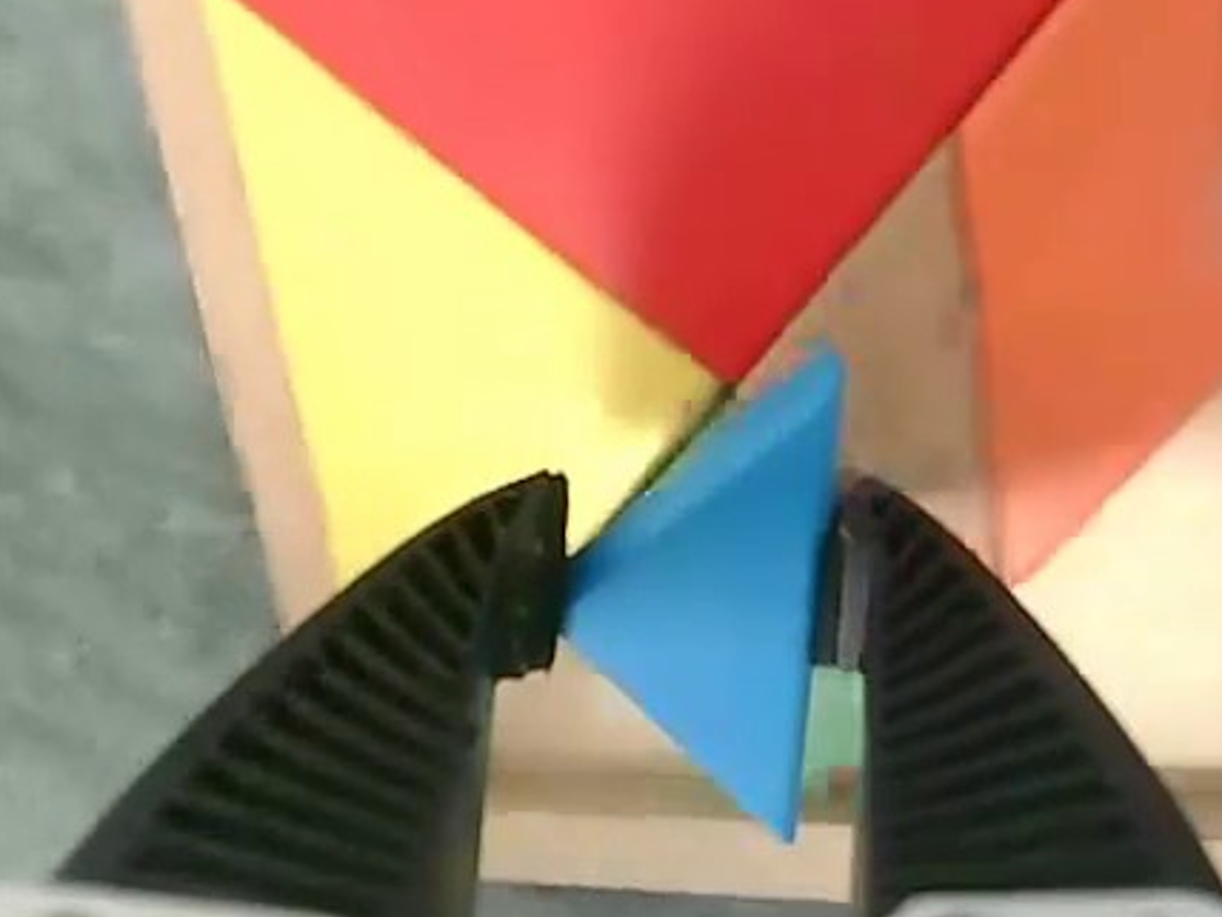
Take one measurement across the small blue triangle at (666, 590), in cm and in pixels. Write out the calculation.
True span ≈ 2.4 cm
Edge pixels: (568, 587), (822, 597)
Apparent span = sqrt((822 - 568)^2 + (597 - 587)^2) = 254 px
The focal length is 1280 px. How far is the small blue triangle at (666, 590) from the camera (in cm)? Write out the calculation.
Distance from the camera = focal length * true span / apparent span = 1280 * 2.4 / 254 = 12.1 cm
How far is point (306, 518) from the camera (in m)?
0.158
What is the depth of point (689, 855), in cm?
15.7
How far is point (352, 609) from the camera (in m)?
0.103
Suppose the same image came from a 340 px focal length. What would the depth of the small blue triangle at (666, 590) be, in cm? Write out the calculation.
Distance from the camera = focal length * true span / apparent span = 340 * 2.4 / 254 = 3.2 cm
